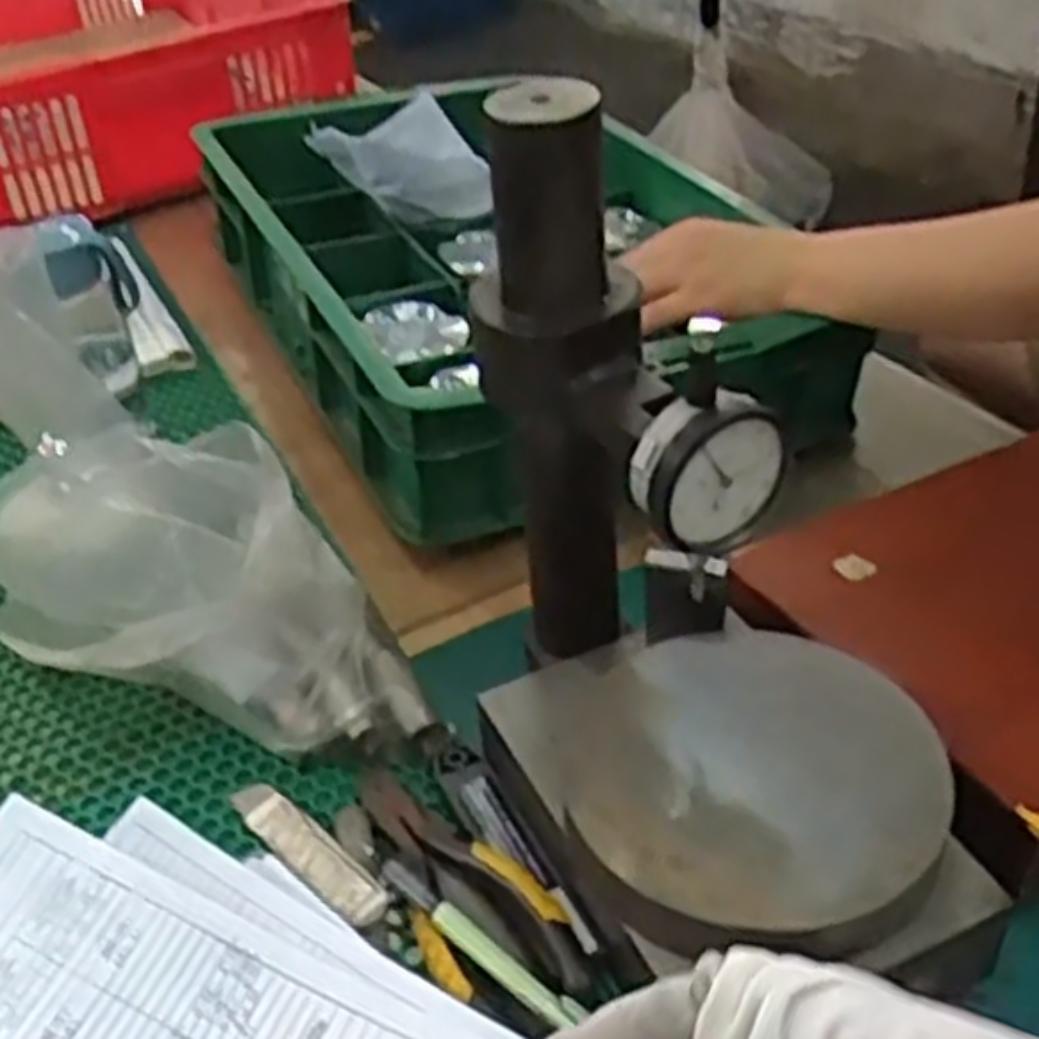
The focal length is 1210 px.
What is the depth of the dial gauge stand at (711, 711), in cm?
43.5
